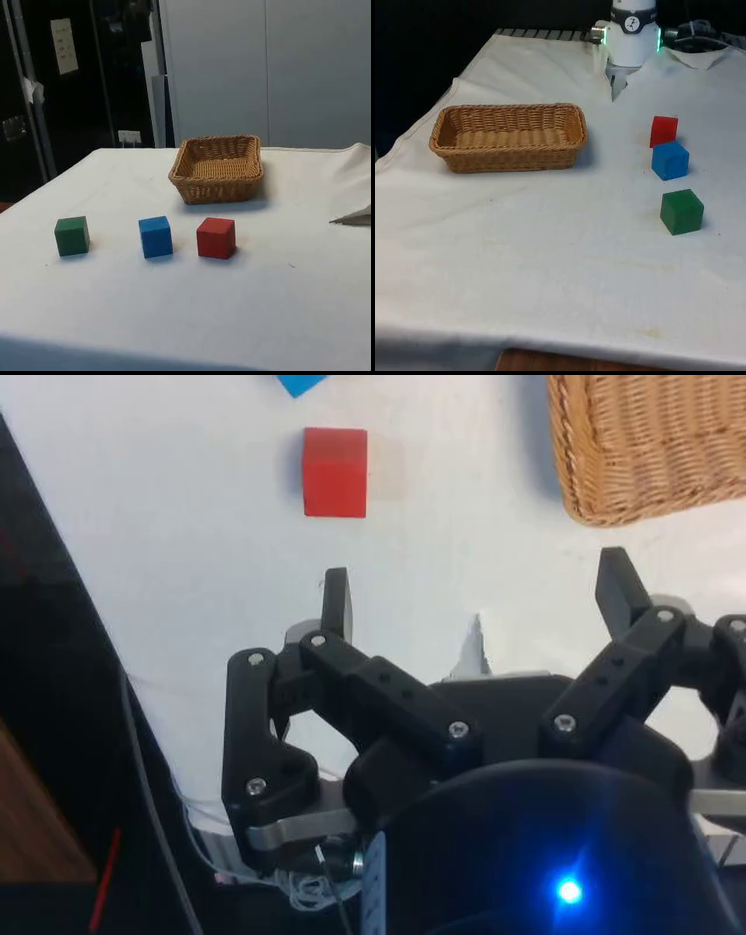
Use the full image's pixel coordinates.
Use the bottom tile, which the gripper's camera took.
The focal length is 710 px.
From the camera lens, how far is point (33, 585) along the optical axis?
5.566 ft

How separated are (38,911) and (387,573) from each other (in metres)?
0.785

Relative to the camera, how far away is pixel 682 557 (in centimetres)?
64.9

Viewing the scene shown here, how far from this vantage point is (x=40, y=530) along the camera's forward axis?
1601 millimetres

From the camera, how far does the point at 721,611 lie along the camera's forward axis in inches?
27.32

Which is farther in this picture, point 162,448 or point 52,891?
point 52,891

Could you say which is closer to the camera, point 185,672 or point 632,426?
point 632,426

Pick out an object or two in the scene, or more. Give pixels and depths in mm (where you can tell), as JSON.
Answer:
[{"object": "blue block", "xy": [306, 383]}, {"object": "red block", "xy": [336, 469], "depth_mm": 529}, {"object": "wicker basket", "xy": [636, 445], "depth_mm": 555}]

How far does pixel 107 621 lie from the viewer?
2.308 feet

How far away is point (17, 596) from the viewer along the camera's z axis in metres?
1.670

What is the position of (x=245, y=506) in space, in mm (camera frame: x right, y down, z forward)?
(-112, -138, 609)

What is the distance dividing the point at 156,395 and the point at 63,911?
0.825 meters

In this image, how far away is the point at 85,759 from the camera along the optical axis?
133.2 centimetres

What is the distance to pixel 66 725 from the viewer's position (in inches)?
56.66

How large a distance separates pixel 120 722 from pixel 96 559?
807mm

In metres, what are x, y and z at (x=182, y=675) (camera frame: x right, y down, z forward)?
(-0.206, 0.008, 0.757)

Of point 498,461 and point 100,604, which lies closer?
point 498,461

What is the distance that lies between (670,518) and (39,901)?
0.999 meters
